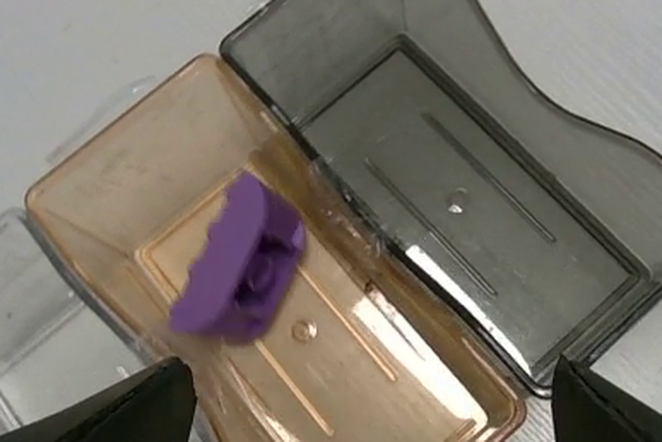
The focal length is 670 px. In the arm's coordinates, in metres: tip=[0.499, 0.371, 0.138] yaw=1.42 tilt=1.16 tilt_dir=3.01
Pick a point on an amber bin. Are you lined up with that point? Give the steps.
Amber bin: at (351, 415)
Where the gripper would land if lowered vertically: (400, 424)
Offset right in the picture ≈ -0.019 m
Offset up in the picture ≈ 0.003 m
Picture right, in the arm's axes = (cos(yaw), sin(yaw)) = (cos(1.42), sin(1.42)) = (0.150, 0.989)
Picture up, in the arm's axes = (-sin(yaw), cos(yaw)) = (-0.989, 0.150)
Move = offset right × picture right + offset up × picture up = -0.019 × (0.150, 0.989) + 0.003 × (-0.989, 0.150) = (-0.006, -0.018) m
New position = tip + move = (0.499, 0.371) + (-0.006, -0.018) = (0.493, 0.353) m
Distance to move = √((-0.006)² + (-0.018)²) = 0.019 m
Lined up (within 0.02 m)? 0.019 < 0.02, so yes
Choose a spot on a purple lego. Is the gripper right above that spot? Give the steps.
Purple lego: at (240, 274)
Where the gripper would land if lowered vertically: (400, 424)
Offset right in the picture ≈ -0.055 m
Offset up in the picture ≈ 0.049 m
Picture right, in the arm's axes = (cos(yaw), sin(yaw)) = (cos(1.42), sin(1.42)) = (0.150, 0.989)
Picture up, in the arm's axes = (-sin(yaw), cos(yaw)) = (-0.989, 0.150)
Move = offset right × picture right + offset up × picture up = -0.055 × (0.150, 0.989) + 0.049 × (-0.989, 0.150) = (-0.057, -0.047) m
New position = tip + move = (0.499, 0.371) + (-0.057, -0.047) = (0.442, 0.324) m
Distance to move = √((-0.057)² + (-0.047)²) = 0.074 m
Lined up (within 0.02 m)? 0.074 ≥ 0.02, so no
